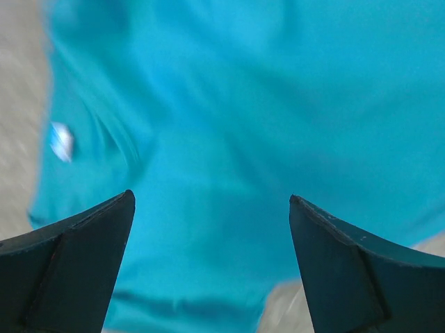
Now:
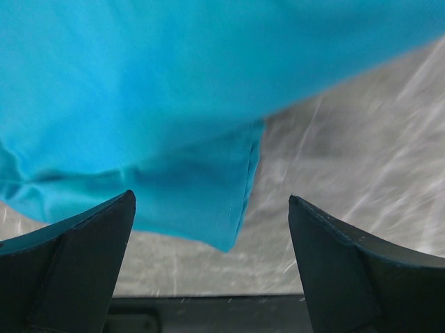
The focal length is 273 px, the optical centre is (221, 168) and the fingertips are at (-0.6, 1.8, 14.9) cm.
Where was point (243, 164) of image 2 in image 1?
[253, 312]
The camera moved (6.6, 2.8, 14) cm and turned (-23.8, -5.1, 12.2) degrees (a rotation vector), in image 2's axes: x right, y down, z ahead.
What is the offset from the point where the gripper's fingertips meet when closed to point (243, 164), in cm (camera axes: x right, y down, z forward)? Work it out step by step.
Match in image 1: (253, 312)
Lens distortion: small
With the camera's turn undone = (253, 312) rotated by (23.8, 5.1, -12.2) degrees = (289, 178)
Disparity in x = 289 - 243 = 46 px
Pixels from centre = 289 - 221 = 68 px
Depth = (focal length · move right - pixels from centre · move ahead) / disparity = (273 · 6.6 - 68 · 14) / 46 = (1801.8 - 952) / 46 = 849.8 / 46 = 18.5 cm
Right of the camera = (x - centre x) · depth / focal length = (243 - 221) · 18.5 / 273 = 1.5 cm
Down from the camera = (y - centre y) · depth / focal length = (164 - 168) · 18.5 / 273 = -0.3 cm
Offset = (right, down, depth) - fingertips = (1.5, -0.3, 18.5) - (-0.6, 1.8, 14.9) = (2.1, -2.1, 3.6) cm
Between the fingers? no
